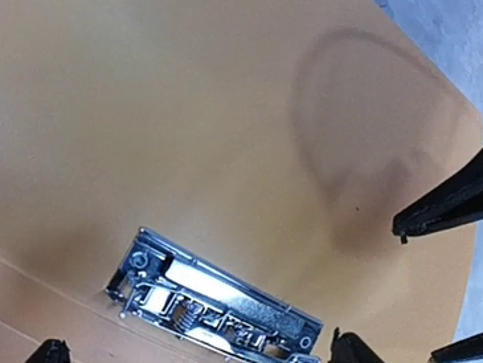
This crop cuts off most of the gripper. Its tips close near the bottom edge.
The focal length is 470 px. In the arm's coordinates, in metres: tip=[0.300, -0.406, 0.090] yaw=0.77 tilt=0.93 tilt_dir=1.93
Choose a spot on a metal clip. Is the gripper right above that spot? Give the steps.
Metal clip: at (213, 304)
Spot straight below the gripper: (98, 335)
Gap right in the picture ~ 0.044 m
Gap up in the picture ~ 0.012 m
Picture right, in the arm's axes = (cos(yaw), sin(yaw)) = (cos(0.77), sin(0.77)) = (0.718, 0.696)
Picture up, in the arm's axes = (-sin(yaw), cos(yaw)) = (-0.696, 0.718)
Move = gap right * picture right + gap up * picture up = 0.044 * (0.718, 0.696) + 0.012 * (-0.696, 0.718) = (0.023, 0.039) m
Goal = tip + move = (0.300, -0.406) + (0.023, 0.039) = (0.323, -0.367) m
Length of the move = sqrt(0.023**2 + 0.039**2) = 0.045 m
Lined up (within 0.02 m)? 0.045 >= 0.02, so no
